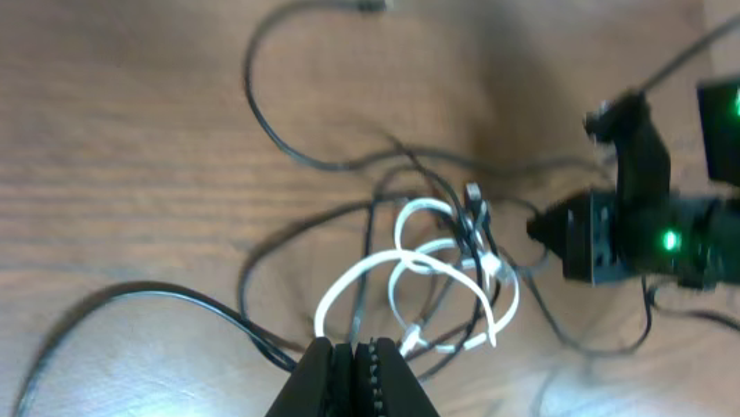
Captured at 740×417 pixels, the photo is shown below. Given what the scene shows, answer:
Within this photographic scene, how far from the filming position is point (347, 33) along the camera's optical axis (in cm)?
38.0

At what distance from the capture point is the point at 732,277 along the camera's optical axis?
0.262 meters

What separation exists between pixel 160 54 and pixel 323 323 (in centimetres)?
22.4

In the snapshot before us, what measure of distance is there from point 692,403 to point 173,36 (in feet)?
2.552

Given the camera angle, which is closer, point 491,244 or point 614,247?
point 614,247

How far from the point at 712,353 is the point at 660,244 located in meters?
0.550

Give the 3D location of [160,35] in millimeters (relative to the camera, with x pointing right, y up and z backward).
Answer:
(-142, 117, -297)

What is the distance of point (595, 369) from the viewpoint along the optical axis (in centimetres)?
52.7

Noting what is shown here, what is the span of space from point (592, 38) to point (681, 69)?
23.9cm

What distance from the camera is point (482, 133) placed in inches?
18.10

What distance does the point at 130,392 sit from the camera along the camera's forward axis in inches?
10.61

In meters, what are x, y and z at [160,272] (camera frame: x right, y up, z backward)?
(-0.136, -0.041, -0.285)

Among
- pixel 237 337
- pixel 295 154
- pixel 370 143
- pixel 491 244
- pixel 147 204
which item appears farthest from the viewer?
pixel 491 244

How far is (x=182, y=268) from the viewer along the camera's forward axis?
0.959 feet

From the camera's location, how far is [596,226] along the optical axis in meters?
0.312

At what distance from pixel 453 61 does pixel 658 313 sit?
1.475 ft

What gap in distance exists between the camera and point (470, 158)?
0.447 m

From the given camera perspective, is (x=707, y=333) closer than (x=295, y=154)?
No

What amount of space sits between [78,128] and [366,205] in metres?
0.212

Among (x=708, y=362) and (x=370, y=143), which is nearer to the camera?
(x=370, y=143)

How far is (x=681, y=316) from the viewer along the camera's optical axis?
645 mm

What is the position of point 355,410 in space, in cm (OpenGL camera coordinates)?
(-0.3, -3.6, -8.1)

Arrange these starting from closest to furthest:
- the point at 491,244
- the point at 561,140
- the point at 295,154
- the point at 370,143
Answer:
the point at 295,154 → the point at 370,143 → the point at 491,244 → the point at 561,140
